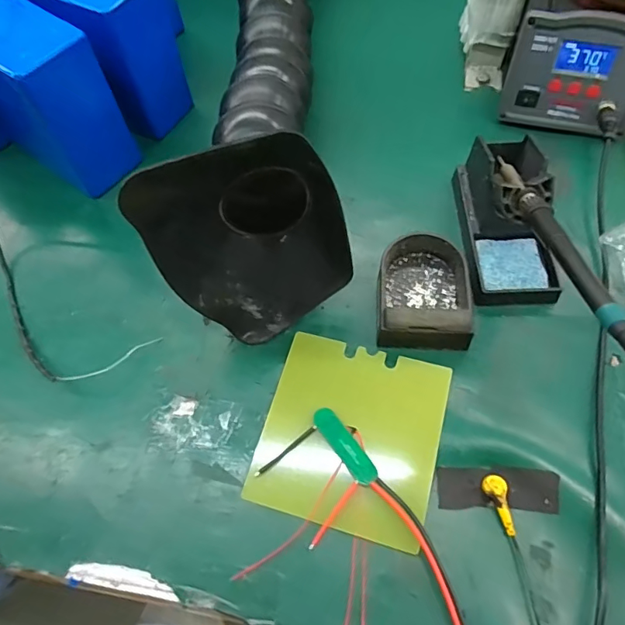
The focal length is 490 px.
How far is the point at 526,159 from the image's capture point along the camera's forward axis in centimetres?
46.2

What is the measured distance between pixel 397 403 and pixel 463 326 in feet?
0.26

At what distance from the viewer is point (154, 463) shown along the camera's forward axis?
0.38 metres

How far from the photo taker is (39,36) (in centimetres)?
41.7

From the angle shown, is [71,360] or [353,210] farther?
[353,210]

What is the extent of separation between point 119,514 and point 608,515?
35.1 centimetres

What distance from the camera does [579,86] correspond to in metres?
0.49

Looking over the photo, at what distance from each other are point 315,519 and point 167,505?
11.2cm

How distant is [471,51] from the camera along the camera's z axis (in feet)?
1.90

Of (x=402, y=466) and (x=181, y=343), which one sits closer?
(x=402, y=466)

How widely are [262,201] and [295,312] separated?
10.8 cm

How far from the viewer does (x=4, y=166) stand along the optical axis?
586 millimetres

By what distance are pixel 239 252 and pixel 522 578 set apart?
1.007ft

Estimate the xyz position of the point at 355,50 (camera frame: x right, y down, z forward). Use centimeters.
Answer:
(5.2, -31.4, 58.7)

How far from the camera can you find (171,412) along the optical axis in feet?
1.31

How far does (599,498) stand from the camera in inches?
13.61

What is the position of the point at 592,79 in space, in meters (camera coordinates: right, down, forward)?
(0.277, -0.230, 0.484)

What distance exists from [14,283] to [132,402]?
0.18m

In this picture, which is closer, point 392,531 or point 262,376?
point 392,531

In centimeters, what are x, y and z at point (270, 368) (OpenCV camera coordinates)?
(-3.6, 4.7, 41.2)

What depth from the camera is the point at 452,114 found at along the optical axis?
0.55 m

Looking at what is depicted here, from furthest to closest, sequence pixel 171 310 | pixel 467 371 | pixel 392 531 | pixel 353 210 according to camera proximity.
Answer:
pixel 353 210, pixel 171 310, pixel 467 371, pixel 392 531

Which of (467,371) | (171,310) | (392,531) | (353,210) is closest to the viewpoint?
(392,531)
